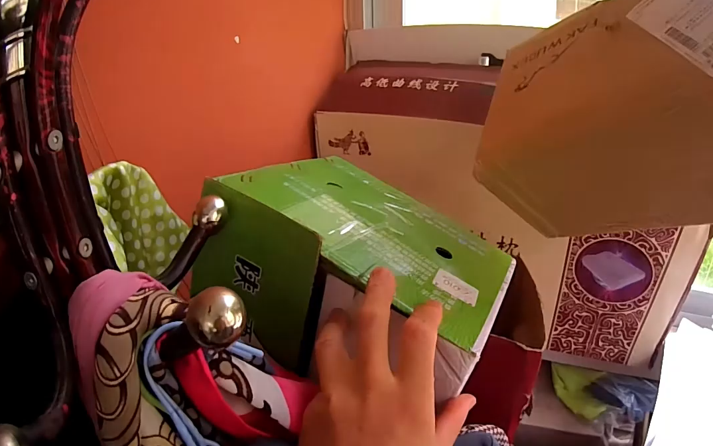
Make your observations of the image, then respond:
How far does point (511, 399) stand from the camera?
47.2 centimetres

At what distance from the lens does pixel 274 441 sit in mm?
225

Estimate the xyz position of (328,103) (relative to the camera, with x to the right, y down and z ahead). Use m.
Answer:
(-0.056, -0.211, 0.701)

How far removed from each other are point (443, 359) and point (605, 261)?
1.433 ft

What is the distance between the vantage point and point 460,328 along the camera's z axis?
277 mm

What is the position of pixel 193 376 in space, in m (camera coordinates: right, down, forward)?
(-0.097, 0.080, 0.207)

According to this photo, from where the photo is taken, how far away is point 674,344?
55.9 cm

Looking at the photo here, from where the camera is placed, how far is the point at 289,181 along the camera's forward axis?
378mm

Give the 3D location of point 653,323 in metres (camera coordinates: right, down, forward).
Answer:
(0.511, 0.164, 0.555)

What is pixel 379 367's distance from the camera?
22.7 cm

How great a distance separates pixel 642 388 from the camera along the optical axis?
680 mm

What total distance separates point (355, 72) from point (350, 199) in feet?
1.411

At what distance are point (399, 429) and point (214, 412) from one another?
4.34 inches

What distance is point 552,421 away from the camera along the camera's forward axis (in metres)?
0.752

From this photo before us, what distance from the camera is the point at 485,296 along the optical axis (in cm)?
32.2
